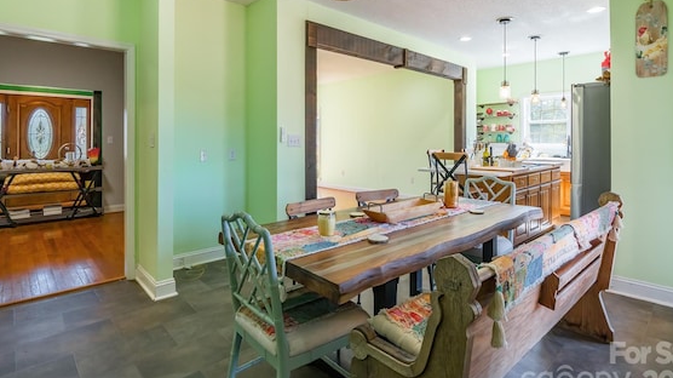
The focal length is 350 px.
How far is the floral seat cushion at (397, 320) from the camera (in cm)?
132.0
